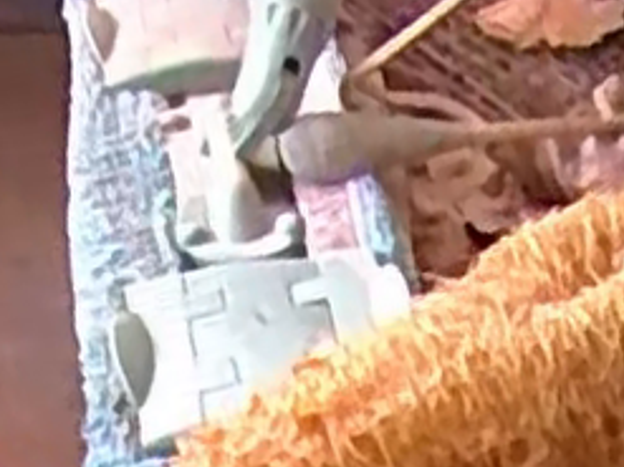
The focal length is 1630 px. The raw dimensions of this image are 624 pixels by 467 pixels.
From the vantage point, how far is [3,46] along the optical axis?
122.8cm

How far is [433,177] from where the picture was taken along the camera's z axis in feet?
2.568

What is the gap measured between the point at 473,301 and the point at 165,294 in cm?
16.2

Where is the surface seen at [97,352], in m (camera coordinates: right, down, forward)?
(-0.077, 0.042, 0.581)

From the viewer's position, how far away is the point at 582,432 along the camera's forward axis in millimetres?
472

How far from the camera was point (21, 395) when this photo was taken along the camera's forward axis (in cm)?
87.8

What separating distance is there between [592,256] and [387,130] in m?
0.213

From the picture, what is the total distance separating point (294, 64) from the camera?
2.194 ft

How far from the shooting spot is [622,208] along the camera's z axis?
510 millimetres

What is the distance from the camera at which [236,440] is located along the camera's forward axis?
47.8 centimetres

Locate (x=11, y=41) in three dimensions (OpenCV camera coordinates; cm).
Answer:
(-22.4, -14.2, 122.6)

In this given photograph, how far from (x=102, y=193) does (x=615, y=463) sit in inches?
10.98

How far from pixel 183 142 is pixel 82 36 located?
13.0cm

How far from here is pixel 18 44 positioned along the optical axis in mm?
1218

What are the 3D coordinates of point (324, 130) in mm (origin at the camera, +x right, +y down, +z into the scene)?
(5, -42, 674)

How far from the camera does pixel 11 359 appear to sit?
908 mm

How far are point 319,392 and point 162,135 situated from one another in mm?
263
